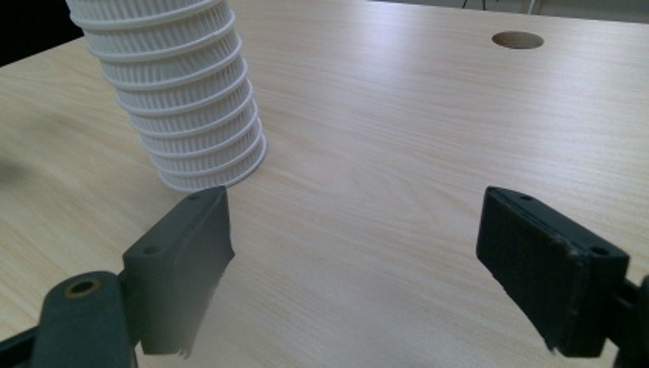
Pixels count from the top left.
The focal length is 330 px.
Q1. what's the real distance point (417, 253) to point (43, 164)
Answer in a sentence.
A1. The distance of point (417, 253) from point (43, 164) is about 11.1 inches.

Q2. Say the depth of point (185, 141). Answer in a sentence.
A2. The distance between the lens and point (185, 141) is 7.5 inches.

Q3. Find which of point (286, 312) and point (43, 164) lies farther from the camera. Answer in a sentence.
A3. From the camera's viewpoint, the farther of point (286, 312) and point (43, 164) is point (43, 164).

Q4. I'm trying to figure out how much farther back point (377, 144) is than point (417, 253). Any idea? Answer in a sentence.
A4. Taking point (417, 253) as the reference, point (377, 144) is farther away by 2.7 inches.

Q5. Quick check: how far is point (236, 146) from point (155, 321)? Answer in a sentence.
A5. distance from point (236, 146) to point (155, 321) is roughly 5.9 inches

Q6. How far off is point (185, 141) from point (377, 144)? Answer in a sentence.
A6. The distance of point (377, 144) from point (185, 141) is about 5.0 inches.

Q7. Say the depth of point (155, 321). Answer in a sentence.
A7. Point (155, 321) has a depth from the camera of 2.7 inches.

